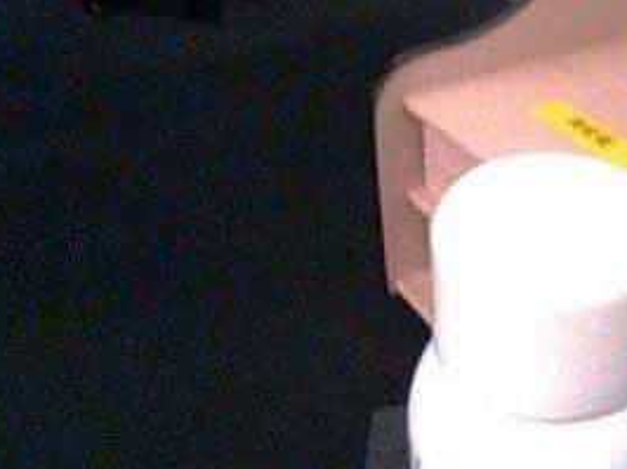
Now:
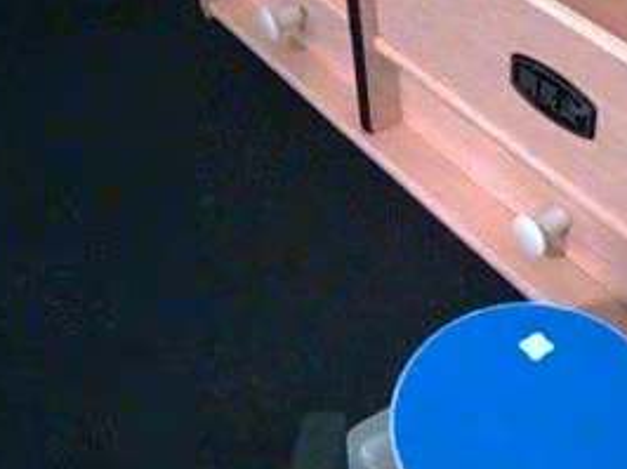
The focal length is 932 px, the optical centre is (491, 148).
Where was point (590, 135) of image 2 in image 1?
out of view
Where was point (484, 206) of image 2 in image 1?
out of view
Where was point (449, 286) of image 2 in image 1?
out of view
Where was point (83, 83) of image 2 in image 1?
[264, 364]
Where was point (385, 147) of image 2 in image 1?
out of view
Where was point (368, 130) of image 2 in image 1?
hidden
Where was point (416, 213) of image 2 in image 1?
out of view
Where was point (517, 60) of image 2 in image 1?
out of view
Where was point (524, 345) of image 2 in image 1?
out of view
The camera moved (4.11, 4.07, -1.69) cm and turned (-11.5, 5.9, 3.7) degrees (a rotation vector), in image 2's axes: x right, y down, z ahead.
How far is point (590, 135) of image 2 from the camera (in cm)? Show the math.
In image 1: out of view, so can't triangulate
Depth ≈ 22.2 cm
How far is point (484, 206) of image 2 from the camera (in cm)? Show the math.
In image 1: out of view, so can't triangulate
Depth ≈ 28.7 cm
